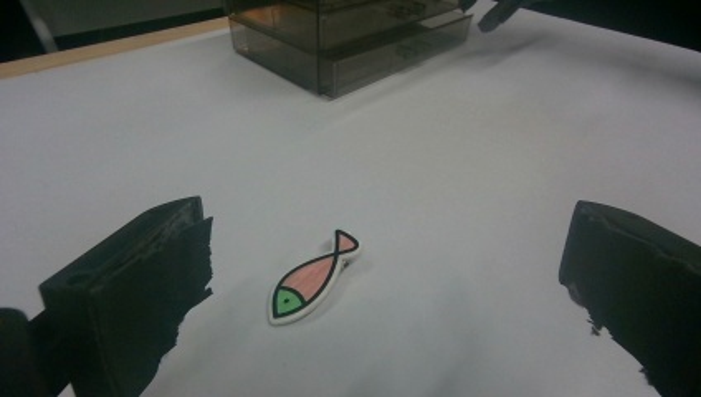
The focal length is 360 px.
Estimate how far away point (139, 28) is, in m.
1.463
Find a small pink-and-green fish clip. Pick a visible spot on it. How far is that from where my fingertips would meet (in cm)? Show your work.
Where the fingertips would meet: at (381, 222), depth ≈ 11.4 cm
Small pink-and-green fish clip: at (311, 277), depth ≈ 17.1 cm
Forward = object depth - fingertip depth = 17.1 - 11.4 = 5.7 cm
Right of the fingertips ≈ -2.8 cm
Down from the fingertips ≈ 3.0 cm
Straight-line distance = √(forward² + right² + down²) = √(5.7² + (-2.8)² + 3.0²) = 7.0 cm
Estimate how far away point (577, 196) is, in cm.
23.8
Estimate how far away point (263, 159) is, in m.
0.246
